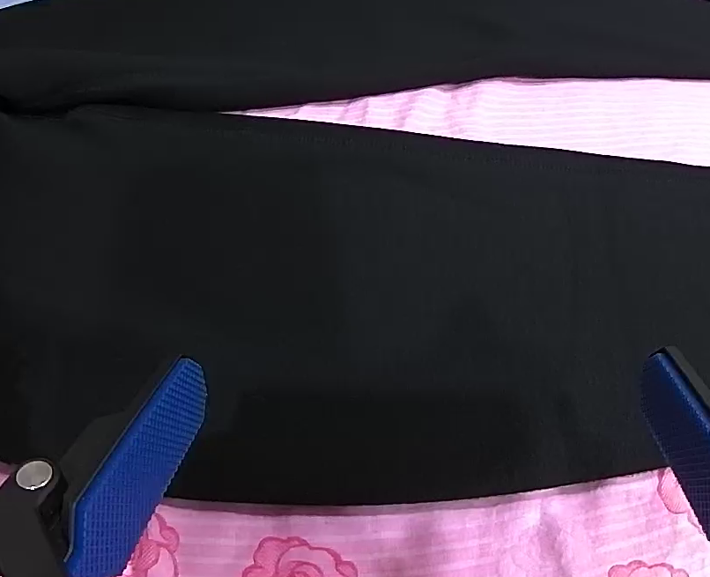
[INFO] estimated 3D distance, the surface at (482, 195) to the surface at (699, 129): 0.16 m
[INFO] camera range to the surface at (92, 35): 0.29 m
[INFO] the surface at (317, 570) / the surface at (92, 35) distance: 0.32 m
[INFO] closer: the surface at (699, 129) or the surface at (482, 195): the surface at (482, 195)
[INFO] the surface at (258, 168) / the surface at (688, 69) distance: 0.28 m
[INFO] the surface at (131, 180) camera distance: 0.24 m
